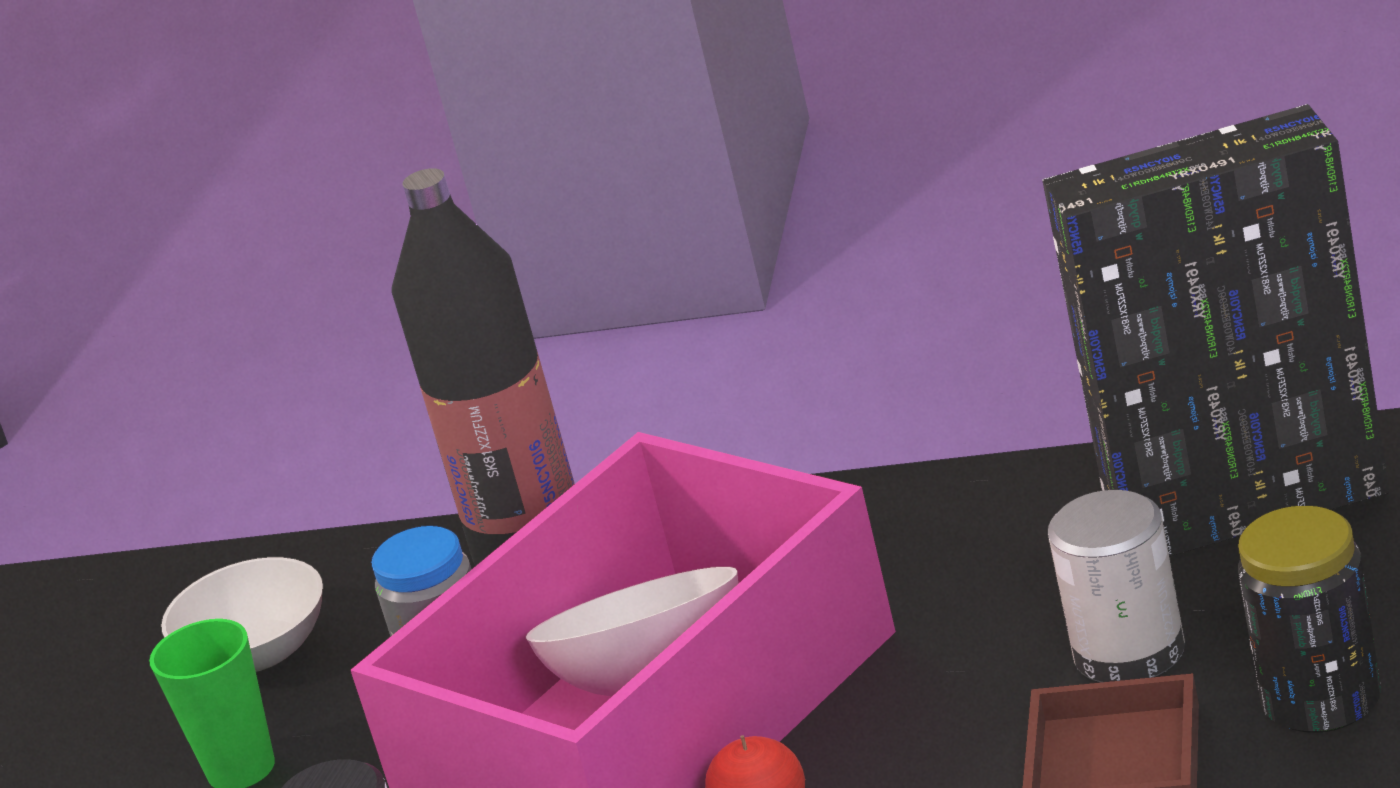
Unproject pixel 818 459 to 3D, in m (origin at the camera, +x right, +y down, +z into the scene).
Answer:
(0.127, 0.070, 3.838)

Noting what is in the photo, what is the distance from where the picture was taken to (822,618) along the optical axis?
2394 millimetres

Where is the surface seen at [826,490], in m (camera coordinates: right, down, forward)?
(0.085, 0.065, 2.411)

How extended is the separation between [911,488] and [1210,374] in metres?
0.293

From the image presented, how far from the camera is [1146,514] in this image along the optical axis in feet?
7.602

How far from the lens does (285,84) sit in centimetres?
498.6

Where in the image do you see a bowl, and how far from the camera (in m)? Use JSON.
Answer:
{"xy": [257, 603], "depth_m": 2.648}

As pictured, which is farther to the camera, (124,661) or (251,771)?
(124,661)

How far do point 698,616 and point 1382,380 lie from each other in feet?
5.055

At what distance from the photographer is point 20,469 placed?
4206mm

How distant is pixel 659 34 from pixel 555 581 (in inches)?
62.32

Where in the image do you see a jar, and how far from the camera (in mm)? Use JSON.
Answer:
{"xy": [1308, 619], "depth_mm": 2213}

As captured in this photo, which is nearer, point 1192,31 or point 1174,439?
point 1174,439

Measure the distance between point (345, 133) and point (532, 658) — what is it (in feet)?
7.947

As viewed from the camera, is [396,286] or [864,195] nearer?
[396,286]

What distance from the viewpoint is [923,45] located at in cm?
464.7

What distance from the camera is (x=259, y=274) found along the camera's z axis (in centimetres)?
450.3

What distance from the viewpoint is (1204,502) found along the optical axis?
8.036 feet

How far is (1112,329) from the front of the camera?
7.782 feet
